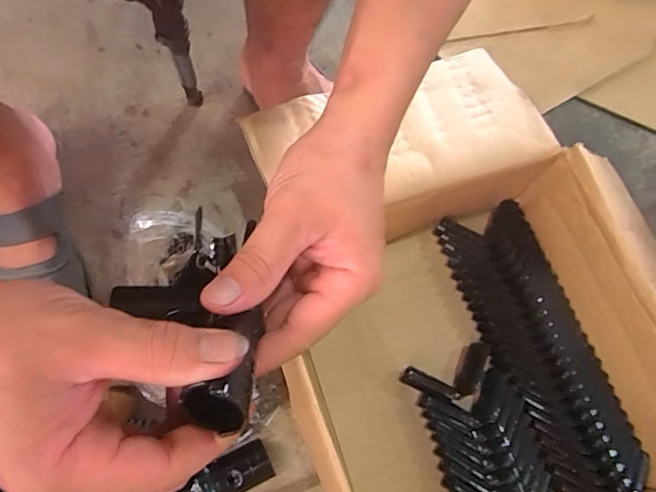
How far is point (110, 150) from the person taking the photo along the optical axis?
55.8 centimetres

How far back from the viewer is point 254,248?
22.6 cm

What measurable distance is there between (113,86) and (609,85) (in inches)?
24.82

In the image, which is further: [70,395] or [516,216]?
[516,216]

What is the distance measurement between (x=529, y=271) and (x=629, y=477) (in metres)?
0.205

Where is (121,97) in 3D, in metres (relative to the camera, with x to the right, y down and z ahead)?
(-0.263, -0.189, 0.585)

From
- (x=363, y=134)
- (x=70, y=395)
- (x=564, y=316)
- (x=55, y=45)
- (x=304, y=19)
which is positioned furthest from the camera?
(x=55, y=45)

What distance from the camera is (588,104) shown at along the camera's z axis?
629mm

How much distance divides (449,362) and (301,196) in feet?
1.107

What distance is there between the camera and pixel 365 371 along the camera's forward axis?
49.7 centimetres

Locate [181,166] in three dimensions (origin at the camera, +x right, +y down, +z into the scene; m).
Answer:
(-0.177, -0.095, 0.559)

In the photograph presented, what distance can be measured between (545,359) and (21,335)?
1.516 feet

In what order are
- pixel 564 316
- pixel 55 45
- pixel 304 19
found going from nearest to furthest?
pixel 304 19, pixel 564 316, pixel 55 45

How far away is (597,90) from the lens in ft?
2.101

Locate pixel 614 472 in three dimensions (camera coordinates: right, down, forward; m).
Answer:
(0.262, 0.210, 0.467)

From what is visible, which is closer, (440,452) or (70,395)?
(70,395)

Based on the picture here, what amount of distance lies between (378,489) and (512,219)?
31.2 cm

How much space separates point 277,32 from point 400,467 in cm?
42.6

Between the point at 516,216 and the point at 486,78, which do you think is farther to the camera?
the point at 516,216

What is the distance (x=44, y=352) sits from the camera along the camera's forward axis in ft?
0.558

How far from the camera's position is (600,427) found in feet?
1.572

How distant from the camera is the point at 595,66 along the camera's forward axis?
2.157ft

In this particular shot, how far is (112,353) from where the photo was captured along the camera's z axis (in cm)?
17.6
